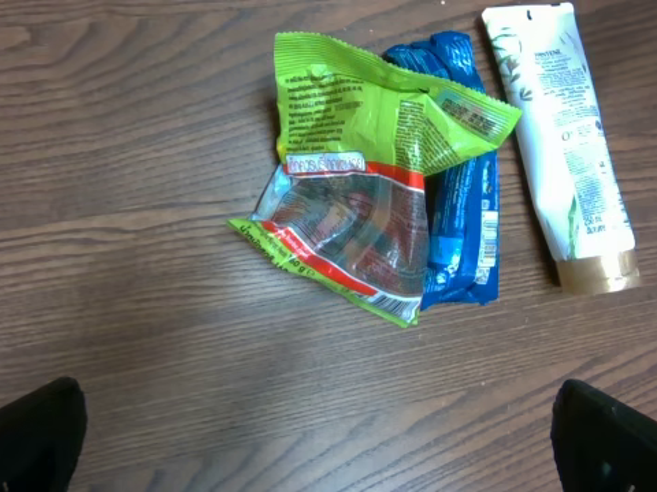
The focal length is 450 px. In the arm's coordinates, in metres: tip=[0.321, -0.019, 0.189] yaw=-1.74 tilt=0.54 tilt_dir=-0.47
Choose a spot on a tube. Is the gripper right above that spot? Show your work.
Tube: at (531, 29)
Where the gripper would land: (256, 314)
Offset right in the image ≈ 0.190 m
Offset up in the image ≈ 0.204 m
Image right, in the arm's axes = (cos(yaw), sin(yaw)) = (cos(-1.74), sin(-1.74)) = (-0.168, -0.986)
Image up, in the arm's axes = (-sin(yaw), cos(yaw)) = (0.986, -0.168)
Move = offset right · image right + offset up · image up = 0.190 · (-0.168, -0.986) + 0.204 · (0.986, -0.168) = (0.169, -0.222) m
New position = tip + move = (0.321, -0.019) + (0.169, -0.222) = (0.490, -0.241) m
Length of the move = √(0.169² + (-0.222)²) = 0.279 m
Lined up (within 0.02 m)? 0.279 ≥ 0.02, so no
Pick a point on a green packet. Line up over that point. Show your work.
Green packet: at (385, 123)
Where the gripper would land: (256, 314)
Offset right in the image ≈ 0.065 m
Offset up in the image ≈ 0.111 m
Image right, in the arm's axes = (cos(yaw), sin(yaw)) = (cos(-1.74), sin(-1.74)) = (-0.168, -0.986)
Image up, in the arm's axes = (-sin(yaw), cos(yaw)) = (0.986, -0.168)
Move = offset right · image right + offset up · image up = 0.065 · (-0.168, -0.986) + 0.111 · (0.986, -0.168) = (0.099, -0.083) m
New position = tip + move = (0.321, -0.019) + (0.099, -0.083) = (0.420, -0.102) m
Length of the move = √(0.099² + (-0.083)²) = 0.129 m
Lined up before the move (within 0.02 m)? 0.129 ≥ 0.02, so no
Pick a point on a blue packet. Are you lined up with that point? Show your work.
Blue packet: at (464, 231)
Where the gripper would land: (256, 314)
Offset right in the image ≈ 0.127 m
Offset up in the image ≈ 0.054 m
Image right, in the arm's axes = (cos(yaw), sin(yaw)) = (cos(-1.74), sin(-1.74)) = (-0.168, -0.986)
Image up, in the arm's axes = (-sin(yaw), cos(yaw)) = (0.986, -0.168)
Move = offset right · image right + offset up · image up = 0.127 · (-0.168, -0.986) + 0.054 · (0.986, -0.168) = (0.032, -0.134) m
New position = tip + move = (0.321, -0.019) + (0.032, -0.134) = (0.353, -0.153) m
Length of the move = √(0.032² + (-0.134)²) = 0.138 m
Lined up (within 0.02 m)? 0.138 ≥ 0.02, so no
